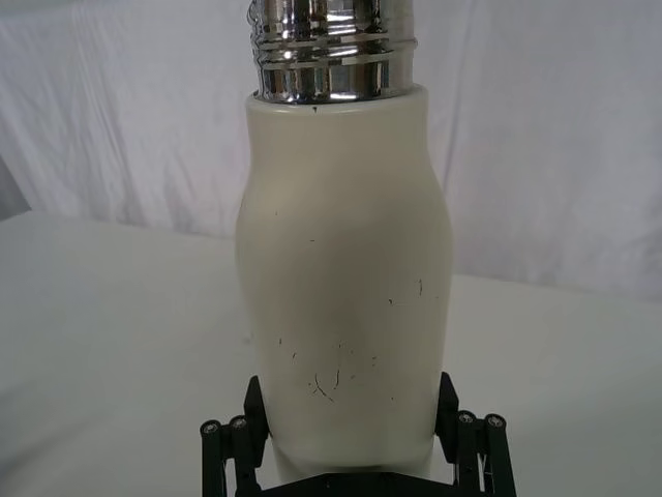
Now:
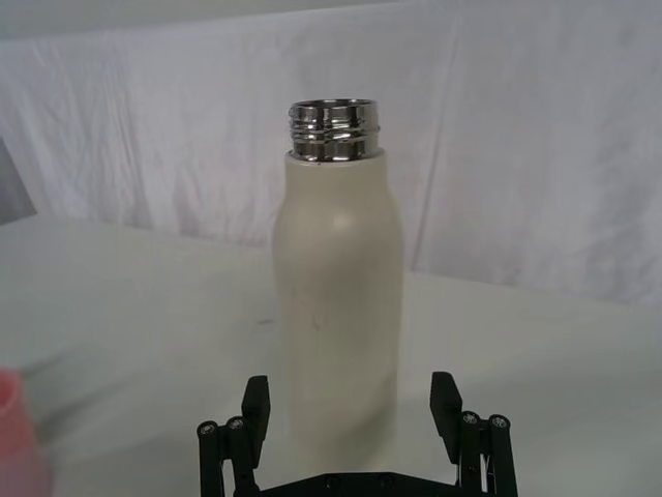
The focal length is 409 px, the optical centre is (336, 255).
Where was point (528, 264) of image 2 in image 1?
[568, 260]
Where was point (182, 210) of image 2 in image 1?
[174, 204]
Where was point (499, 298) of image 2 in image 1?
[534, 305]
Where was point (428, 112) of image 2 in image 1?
[445, 80]
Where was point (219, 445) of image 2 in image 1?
on the gripper
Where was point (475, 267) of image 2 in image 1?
[503, 264]
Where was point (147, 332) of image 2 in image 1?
[119, 356]
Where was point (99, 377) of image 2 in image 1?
[55, 418]
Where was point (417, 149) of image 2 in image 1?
[432, 126]
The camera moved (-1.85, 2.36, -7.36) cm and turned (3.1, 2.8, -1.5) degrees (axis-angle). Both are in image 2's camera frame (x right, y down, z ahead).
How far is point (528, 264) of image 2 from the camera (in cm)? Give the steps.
Match in image 1: (568, 260)
Lens distortion: small
Without the rotation = (568, 260) rotated by (-3.1, -2.8, 1.5) degrees = (542, 287)
Shift in y = 287 - 264 = 23 px
Pixels from centre = 287 - 255 = 32 px
Depth = (focal length · move down - pixels from centre · move ahead) / shift = (409 · 2.36 - 32 · (-7.36)) / 23 = (965.24 - (-235.52)) / 23 = 1200.76 / 23 = 52.2 cm
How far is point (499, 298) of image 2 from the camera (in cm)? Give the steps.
Match in image 1: (534, 305)
Lens distortion: small
Without the rotation = (534, 305) rotated by (-3.1, -2.8, 1.5) degrees = (510, 331)
Shift in y = 331 - 298 = 33 px
Pixels from centre = 331 - 255 = 76 px
Depth = (focal length · move down - pixels from centre · move ahead) / shift = (409 · 2.36 - 76 · (-7.36)) / 33 = (965.24 - (-559.36)) / 33 = 1524.6 / 33 = 46.2 cm
